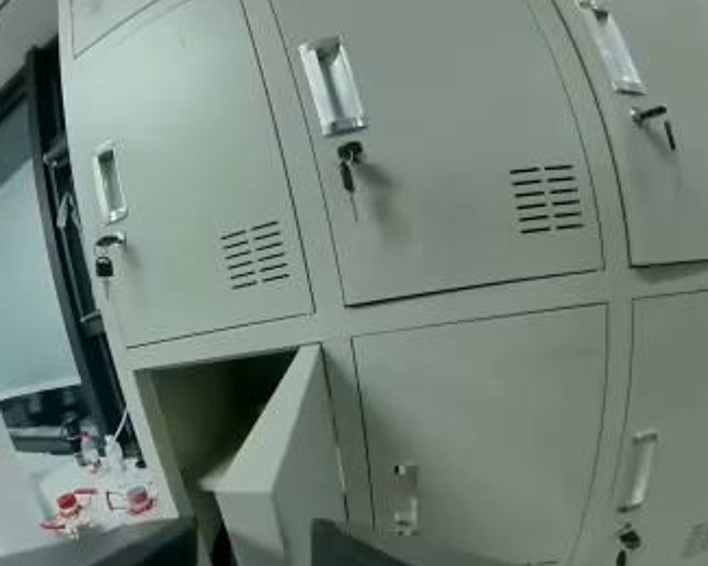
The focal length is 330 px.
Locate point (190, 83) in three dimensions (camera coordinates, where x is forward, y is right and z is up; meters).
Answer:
(0.339, -0.170, 0.241)

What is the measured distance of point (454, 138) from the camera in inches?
12.64

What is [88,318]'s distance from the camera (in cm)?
113.1

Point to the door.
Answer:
[284,493]

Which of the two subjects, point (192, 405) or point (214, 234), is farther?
point (192, 405)

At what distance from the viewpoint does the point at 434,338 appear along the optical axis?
1.077 ft

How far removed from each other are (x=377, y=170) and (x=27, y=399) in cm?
244.8

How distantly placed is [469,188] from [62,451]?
85.52 inches

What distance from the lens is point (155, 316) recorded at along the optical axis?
35.1 cm

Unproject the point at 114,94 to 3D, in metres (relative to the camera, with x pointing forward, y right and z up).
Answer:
(0.348, -0.287, 0.269)

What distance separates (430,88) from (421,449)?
36.0cm

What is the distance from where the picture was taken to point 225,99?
1.102 feet

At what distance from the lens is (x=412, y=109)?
1.060 ft

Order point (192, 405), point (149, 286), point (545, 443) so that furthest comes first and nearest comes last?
point (192, 405)
point (149, 286)
point (545, 443)

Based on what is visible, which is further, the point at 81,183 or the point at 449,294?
the point at 81,183

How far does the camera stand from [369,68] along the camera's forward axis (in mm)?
324

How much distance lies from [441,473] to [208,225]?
1.228 feet

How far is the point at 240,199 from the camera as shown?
1.110ft
